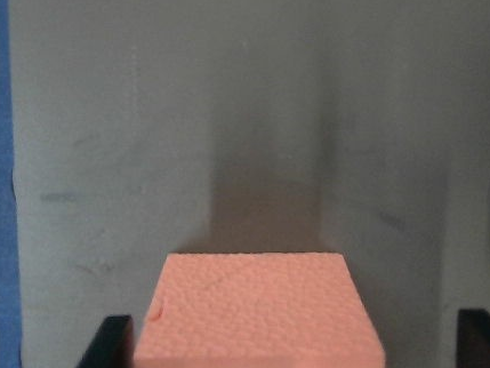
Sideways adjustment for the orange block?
For the orange block: 0.5in to the left.
